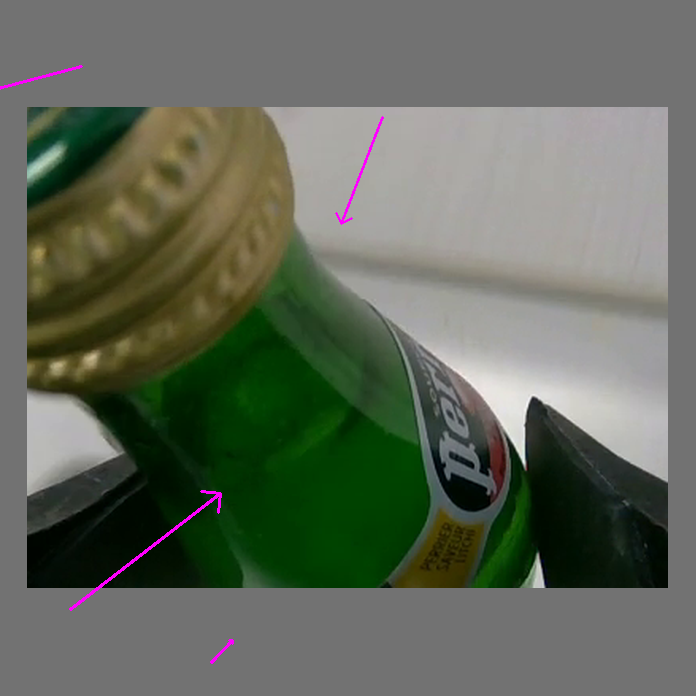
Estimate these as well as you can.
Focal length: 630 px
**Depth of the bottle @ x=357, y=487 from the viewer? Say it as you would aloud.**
eight centimetres

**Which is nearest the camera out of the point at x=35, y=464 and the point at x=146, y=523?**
the point at x=146, y=523

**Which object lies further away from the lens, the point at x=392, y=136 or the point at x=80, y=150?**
the point at x=392, y=136

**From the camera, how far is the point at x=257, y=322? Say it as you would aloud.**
seven centimetres

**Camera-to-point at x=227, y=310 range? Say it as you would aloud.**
seven centimetres

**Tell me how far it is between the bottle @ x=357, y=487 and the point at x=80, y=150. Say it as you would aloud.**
five centimetres

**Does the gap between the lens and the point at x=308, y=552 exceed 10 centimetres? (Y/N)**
N

